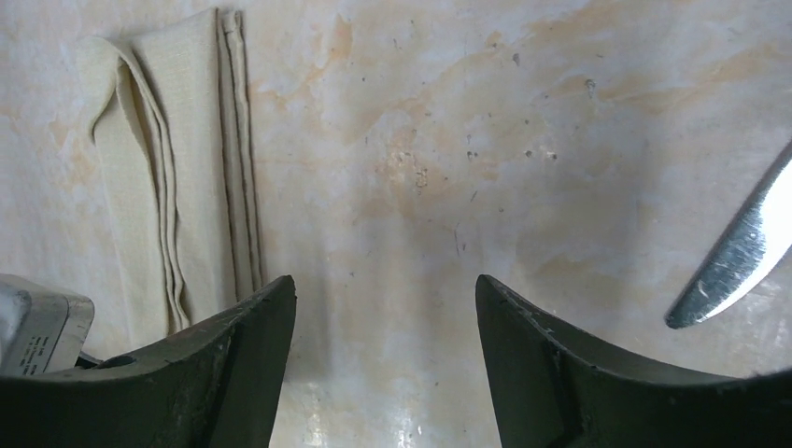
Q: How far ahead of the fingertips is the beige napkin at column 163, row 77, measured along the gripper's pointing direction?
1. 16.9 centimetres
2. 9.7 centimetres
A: 1
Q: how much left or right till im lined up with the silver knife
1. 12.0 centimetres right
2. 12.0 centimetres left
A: 1
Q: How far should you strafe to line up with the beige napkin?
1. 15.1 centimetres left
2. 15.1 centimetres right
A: 1
